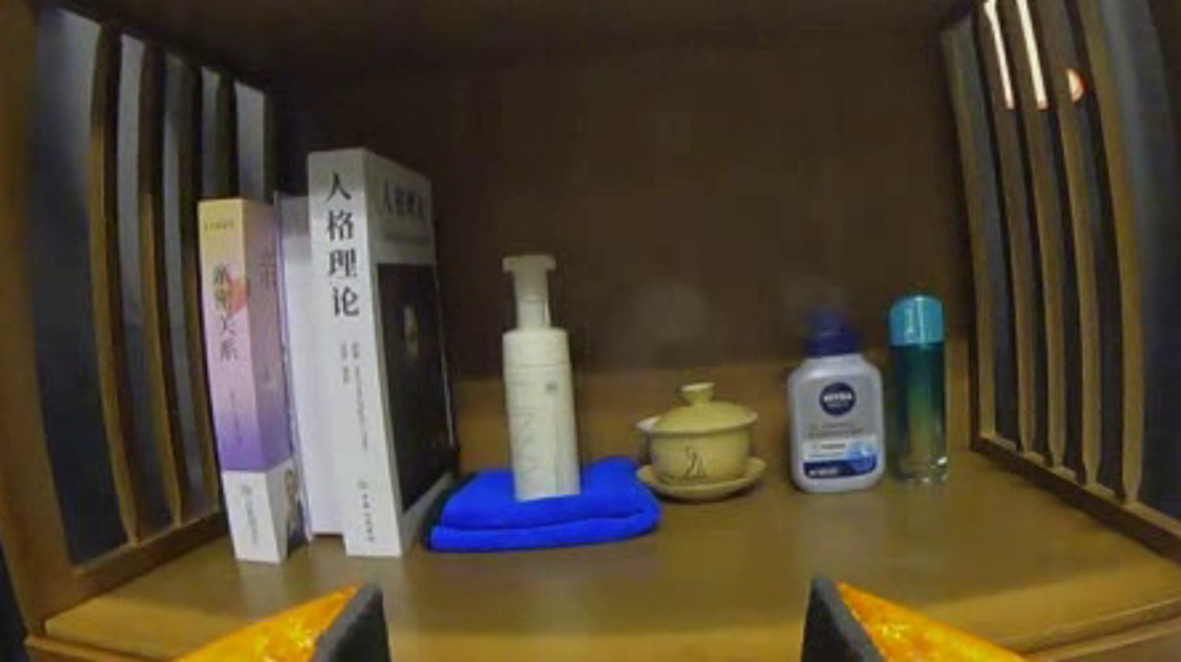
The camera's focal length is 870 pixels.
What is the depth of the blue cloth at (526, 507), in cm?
50.3
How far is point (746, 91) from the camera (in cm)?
65.1
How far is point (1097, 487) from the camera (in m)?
0.41
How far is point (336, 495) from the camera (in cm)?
46.4
